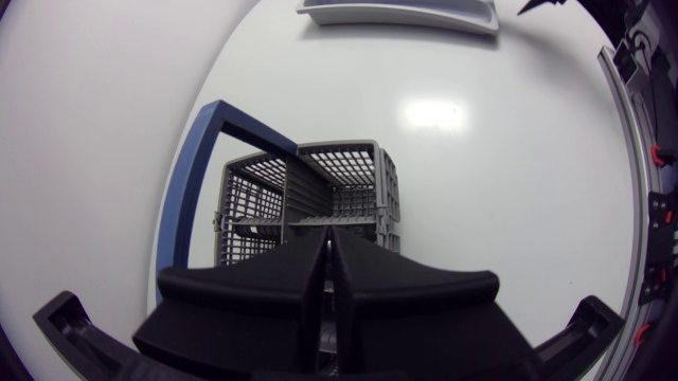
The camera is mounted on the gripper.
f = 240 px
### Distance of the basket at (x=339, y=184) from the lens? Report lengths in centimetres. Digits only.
26.4

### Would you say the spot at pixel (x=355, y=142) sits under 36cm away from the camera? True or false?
true

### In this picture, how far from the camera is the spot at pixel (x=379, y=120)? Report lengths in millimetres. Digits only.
307

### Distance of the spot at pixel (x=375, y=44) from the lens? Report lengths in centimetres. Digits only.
35.2

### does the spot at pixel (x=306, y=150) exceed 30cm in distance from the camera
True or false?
false

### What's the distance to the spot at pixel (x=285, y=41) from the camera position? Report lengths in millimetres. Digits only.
439

